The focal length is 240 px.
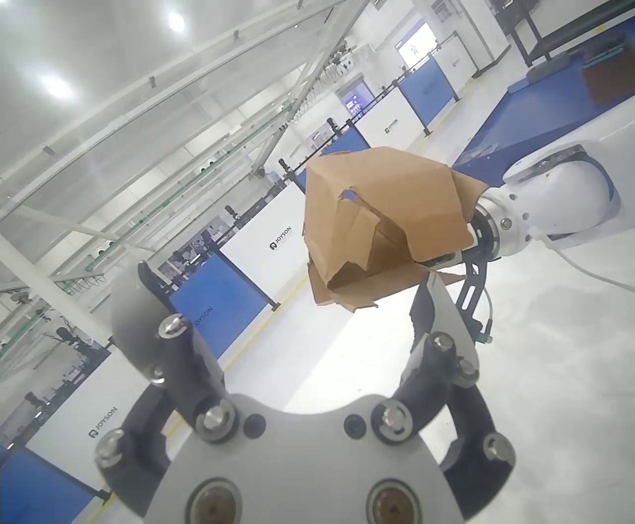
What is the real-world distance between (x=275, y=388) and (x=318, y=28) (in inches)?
284.10

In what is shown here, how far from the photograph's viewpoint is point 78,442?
7.918ft

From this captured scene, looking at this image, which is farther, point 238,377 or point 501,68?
point 501,68

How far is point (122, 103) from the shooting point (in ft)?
10.52

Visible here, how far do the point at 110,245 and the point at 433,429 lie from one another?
6062 mm

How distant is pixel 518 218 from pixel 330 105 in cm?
678.0

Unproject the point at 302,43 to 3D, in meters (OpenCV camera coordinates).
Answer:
(-0.131, -4.983, 5.181)

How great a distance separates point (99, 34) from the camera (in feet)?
8.41

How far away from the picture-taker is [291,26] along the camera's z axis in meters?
4.32

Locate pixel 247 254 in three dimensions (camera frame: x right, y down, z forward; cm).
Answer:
(-86.9, -10.2, 337.7)

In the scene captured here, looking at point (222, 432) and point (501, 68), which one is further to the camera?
point (501, 68)

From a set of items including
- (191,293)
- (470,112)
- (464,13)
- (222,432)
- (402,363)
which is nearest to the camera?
(222,432)

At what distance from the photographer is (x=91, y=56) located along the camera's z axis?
2659 millimetres

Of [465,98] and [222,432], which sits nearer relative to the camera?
[222,432]

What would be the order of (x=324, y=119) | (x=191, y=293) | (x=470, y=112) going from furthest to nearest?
1. (x=324, y=119)
2. (x=470, y=112)
3. (x=191, y=293)

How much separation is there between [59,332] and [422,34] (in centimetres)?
927.9

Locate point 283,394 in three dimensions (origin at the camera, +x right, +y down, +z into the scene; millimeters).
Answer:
(-204, 1082, 1918)

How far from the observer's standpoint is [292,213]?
348.3 cm

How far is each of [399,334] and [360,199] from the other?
47.4cm

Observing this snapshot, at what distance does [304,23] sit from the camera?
4.79 metres

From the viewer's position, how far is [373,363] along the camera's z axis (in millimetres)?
524

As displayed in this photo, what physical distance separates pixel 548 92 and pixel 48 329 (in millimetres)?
6706

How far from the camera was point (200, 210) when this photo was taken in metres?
5.36
